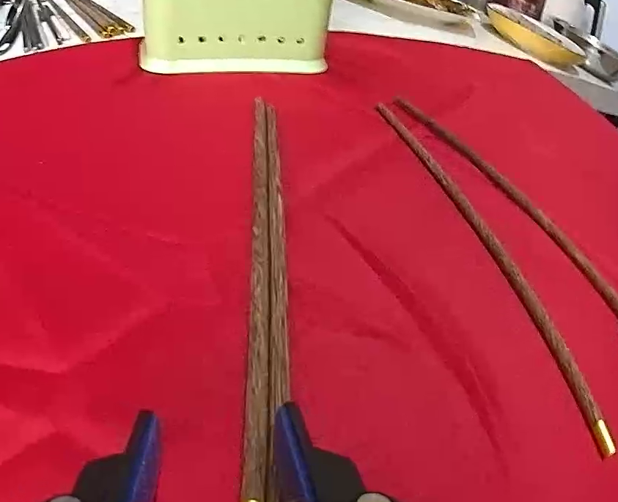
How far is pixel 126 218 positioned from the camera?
186 mm

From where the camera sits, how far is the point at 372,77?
35.0cm

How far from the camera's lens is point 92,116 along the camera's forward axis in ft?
0.80

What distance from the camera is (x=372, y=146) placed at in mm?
266

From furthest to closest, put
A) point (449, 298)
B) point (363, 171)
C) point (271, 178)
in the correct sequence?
point (363, 171)
point (271, 178)
point (449, 298)

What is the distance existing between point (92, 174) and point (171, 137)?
0.05 meters

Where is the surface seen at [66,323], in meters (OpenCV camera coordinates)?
(-0.086, 0.025, 0.144)

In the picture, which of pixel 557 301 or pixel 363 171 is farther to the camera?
pixel 363 171

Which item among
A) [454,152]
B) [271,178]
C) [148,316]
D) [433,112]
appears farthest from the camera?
[433,112]

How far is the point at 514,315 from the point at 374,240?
2.91 inches

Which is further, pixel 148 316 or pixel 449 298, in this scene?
pixel 449 298

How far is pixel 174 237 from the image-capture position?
7.21 inches

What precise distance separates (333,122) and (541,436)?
211 mm

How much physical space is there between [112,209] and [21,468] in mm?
120

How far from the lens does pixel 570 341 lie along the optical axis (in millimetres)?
190

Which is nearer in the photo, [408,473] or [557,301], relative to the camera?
[408,473]

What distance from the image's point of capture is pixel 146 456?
9.0 centimetres

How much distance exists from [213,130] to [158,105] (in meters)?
0.05

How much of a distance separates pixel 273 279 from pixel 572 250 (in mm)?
185

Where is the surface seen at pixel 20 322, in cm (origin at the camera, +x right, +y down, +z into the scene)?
(-10.4, 2.4, 13.9)

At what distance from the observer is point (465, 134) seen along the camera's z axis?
31.1cm

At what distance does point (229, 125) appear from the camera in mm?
255

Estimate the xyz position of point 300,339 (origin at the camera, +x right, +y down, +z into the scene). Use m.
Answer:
(-0.003, 0.031, 0.160)
